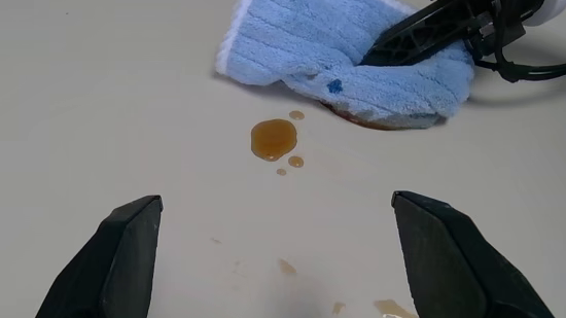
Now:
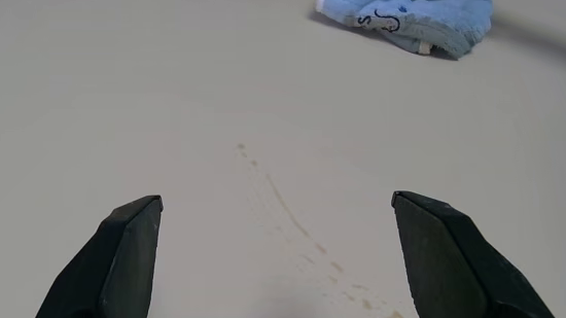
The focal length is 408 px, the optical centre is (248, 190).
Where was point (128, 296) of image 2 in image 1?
on the gripper
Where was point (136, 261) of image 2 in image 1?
on the gripper
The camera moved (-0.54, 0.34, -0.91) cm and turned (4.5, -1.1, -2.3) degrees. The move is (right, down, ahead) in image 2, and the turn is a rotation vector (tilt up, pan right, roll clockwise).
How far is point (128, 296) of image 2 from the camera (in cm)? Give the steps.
Same point in image 1: it moves with the camera, so can't triangulate
Depth: about 9.0 cm
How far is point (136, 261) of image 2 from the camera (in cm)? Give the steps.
Same point in image 1: it moves with the camera, so can't triangulate
Depth: about 9.7 cm
